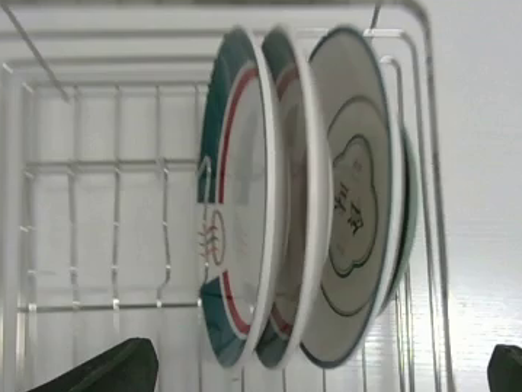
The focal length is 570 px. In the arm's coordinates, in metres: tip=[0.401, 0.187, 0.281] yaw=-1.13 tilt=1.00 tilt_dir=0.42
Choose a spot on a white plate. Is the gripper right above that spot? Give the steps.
White plate: at (306, 248)
Spot straight below the gripper: (304, 356)
Gap right in the picture ≈ -0.001 m
Gap up in the picture ≈ 0.050 m
Picture right, in the arm's axes = (cos(yaw), sin(yaw)) = (cos(-1.13), sin(-1.13)) = (0.427, -0.904)
Picture up, in the arm's axes = (-sin(yaw), cos(yaw)) = (0.904, 0.427)
Move = gap right × picture right + gap up × picture up = -0.001 × (0.427, -0.904) + 0.050 × (0.904, 0.427) = (0.045, 0.022) m
Goal = tip + move = (0.401, 0.187) + (0.045, 0.022) = (0.446, 0.209) m
Length of the move = √(0.045² + 0.022²) = 0.050 m
Lined up (within 0.02 m)? 0.050 ≥ 0.02, so no
